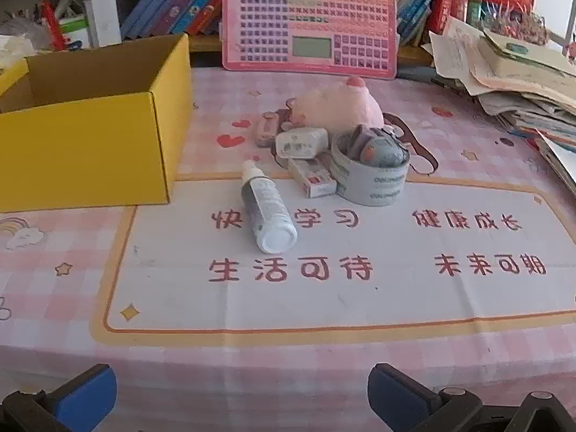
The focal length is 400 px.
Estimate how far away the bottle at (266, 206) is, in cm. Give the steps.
Physical size ≈ 3.4 cm
Edge pixels: (246, 213), (283, 201)
Apparent size = √((283 − 246)² + (213 − 201)²) = 39 px
Distance from the camera = focal length × physical size / apparent size = 400 × 3.4 / 39 = 34.9 cm
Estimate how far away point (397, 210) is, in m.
0.381
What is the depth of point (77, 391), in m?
0.106
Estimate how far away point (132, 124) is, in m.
0.322
